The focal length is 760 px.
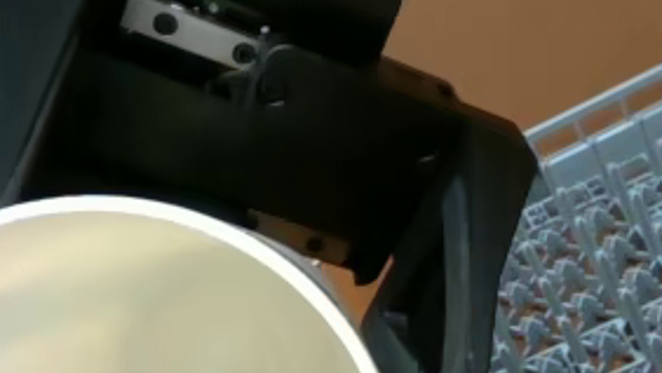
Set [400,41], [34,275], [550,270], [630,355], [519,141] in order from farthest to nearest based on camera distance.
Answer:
[400,41] → [550,270] → [630,355] → [519,141] → [34,275]

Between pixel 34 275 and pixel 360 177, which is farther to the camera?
pixel 360 177

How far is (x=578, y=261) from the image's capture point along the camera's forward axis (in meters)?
0.725

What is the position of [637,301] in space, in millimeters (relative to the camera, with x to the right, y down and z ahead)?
(247, 93, 599)

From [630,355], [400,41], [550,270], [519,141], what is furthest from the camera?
[400,41]

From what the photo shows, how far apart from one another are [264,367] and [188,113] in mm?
81

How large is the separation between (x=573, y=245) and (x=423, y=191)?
0.585 m

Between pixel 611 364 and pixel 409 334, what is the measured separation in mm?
499

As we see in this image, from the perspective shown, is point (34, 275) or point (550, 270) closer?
point (34, 275)

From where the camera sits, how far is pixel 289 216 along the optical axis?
0.672 ft

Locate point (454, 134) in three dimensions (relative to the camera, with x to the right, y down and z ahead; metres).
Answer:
(0.032, -0.013, 0.191)

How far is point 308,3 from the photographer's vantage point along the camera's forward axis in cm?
18.2

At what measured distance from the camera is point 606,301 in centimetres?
67.6

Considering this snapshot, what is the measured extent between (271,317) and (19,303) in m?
0.037

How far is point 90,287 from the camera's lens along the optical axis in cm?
11.4

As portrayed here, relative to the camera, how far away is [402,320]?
0.628 ft

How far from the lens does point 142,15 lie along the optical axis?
0.599ft

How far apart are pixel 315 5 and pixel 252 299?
0.282ft

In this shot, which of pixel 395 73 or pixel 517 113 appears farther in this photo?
pixel 517 113

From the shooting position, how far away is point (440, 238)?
0.181m

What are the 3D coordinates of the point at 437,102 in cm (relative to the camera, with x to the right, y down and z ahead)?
(2.7, -2.1, 18.9)

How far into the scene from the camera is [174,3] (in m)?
0.184

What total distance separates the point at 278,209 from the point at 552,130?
64.3 centimetres
